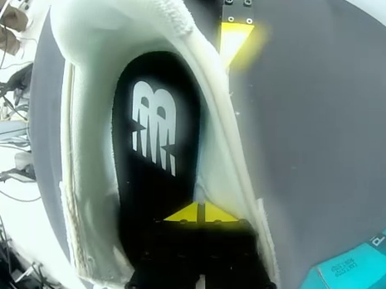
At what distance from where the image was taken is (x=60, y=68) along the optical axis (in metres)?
0.146

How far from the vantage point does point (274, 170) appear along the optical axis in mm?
145

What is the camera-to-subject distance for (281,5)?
0.389 feet

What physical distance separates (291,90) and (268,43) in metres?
0.048

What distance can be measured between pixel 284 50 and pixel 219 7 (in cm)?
7.4

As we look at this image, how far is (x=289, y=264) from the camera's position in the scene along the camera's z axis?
16.2 cm

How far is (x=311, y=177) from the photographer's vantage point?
143 mm

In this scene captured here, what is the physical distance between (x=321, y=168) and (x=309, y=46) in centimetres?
12.4

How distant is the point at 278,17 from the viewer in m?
0.122

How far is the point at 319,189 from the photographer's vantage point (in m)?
0.144

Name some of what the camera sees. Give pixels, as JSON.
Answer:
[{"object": "shoe", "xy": [93, 38]}, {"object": "black insole", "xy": [156, 128]}]

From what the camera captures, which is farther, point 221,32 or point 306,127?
point 306,127

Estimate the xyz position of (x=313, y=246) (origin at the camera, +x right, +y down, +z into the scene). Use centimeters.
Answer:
(15.1, 13.3, 15.6)

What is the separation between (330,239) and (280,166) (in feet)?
0.487

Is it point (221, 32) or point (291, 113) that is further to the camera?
point (291, 113)

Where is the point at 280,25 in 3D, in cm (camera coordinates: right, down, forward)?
(8.3, -11.4, 12.3)

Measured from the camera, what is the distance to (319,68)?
4.96 inches
